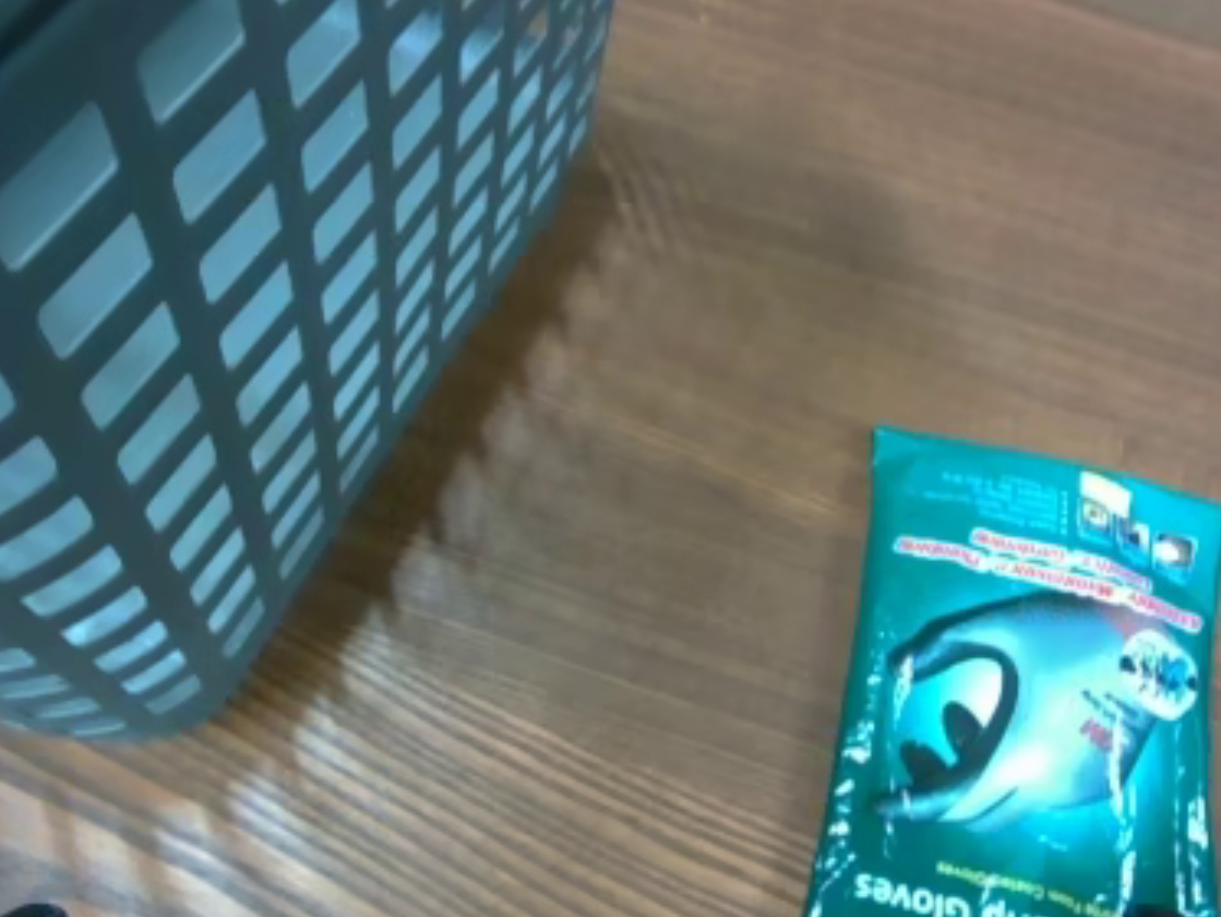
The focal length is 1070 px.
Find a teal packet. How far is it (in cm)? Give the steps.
Pixel: (1016, 810)
Edge pixels: (831, 799), (1212, 860)
Size in pixels = √((1212 − 831)² + (860 − 799)²) = 386 px
Physical size ≈ 12.9 cm
Depth = focal length × physical size ÷ size in pixels = 1070 × 12.9 ÷ 386 = 35.8 cm
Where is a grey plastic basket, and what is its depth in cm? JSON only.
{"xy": [21, 325], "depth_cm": 16.7}
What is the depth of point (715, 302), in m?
0.468
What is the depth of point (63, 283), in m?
0.171
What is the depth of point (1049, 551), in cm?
39.4
